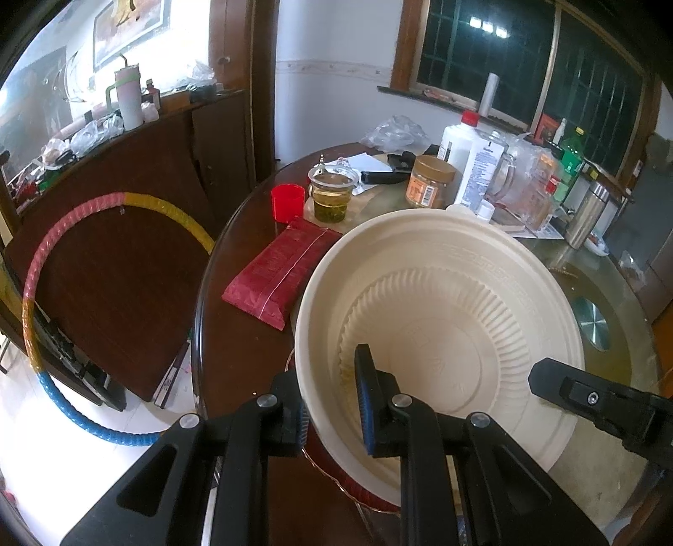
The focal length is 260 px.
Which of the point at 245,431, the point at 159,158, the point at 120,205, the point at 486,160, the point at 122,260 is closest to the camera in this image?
the point at 245,431

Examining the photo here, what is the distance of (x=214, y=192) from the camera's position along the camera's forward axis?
1124 millimetres

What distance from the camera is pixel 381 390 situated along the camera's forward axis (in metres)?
0.085

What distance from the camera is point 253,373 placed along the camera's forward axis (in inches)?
9.40

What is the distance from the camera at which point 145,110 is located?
590 millimetres

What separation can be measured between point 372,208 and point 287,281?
0.221 m

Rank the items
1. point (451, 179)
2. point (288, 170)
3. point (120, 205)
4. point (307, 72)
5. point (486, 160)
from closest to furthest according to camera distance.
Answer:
1. point (486, 160)
2. point (451, 179)
3. point (288, 170)
4. point (120, 205)
5. point (307, 72)

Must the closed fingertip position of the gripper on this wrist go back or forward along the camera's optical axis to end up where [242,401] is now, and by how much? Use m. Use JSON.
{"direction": "forward", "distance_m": 0.087}

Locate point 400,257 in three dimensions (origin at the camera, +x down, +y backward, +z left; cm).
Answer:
(-1.5, -13.8, -3.6)

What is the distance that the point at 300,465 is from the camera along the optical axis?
18.5cm

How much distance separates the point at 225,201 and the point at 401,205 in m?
1.091

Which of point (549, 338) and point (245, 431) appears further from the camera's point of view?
point (549, 338)

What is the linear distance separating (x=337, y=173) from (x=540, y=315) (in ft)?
1.140

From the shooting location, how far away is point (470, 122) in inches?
12.94

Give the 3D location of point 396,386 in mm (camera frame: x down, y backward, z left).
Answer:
(38, -88, -23)

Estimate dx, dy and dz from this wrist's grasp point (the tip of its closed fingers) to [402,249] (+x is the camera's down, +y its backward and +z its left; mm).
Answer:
(-54, -6, -38)

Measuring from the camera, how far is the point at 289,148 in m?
1.676

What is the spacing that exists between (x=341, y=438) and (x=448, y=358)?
0.089 metres

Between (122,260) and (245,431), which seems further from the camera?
(122,260)

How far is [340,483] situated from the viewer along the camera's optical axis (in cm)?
11.6

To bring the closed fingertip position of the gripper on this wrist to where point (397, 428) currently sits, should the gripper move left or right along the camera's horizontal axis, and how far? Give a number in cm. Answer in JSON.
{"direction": "right", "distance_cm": 2.0}

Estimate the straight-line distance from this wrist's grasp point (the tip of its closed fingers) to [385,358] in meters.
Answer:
0.028

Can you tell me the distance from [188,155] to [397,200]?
0.926 meters

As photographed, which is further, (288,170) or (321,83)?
(321,83)

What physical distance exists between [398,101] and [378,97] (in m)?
0.123

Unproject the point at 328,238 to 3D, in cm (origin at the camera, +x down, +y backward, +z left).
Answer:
(-6.4, -35.7, 0.7)

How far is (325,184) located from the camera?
352 mm
